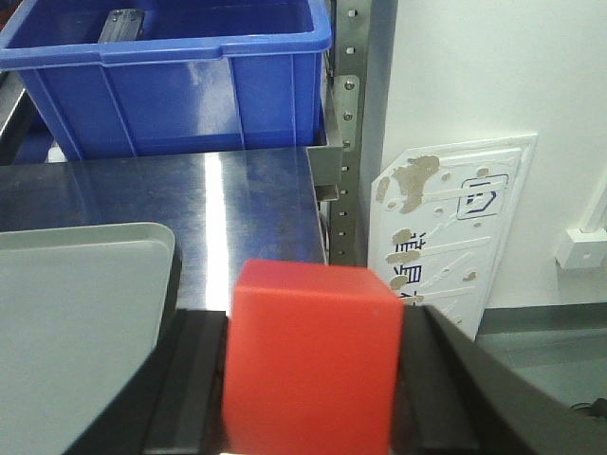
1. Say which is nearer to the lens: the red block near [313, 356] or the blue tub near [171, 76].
the red block
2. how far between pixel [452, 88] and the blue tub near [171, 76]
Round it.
49 cm
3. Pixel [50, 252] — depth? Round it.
46 cm
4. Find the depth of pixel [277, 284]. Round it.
9 cm
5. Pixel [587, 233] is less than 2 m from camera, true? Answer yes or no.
yes
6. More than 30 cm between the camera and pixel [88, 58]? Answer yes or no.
yes
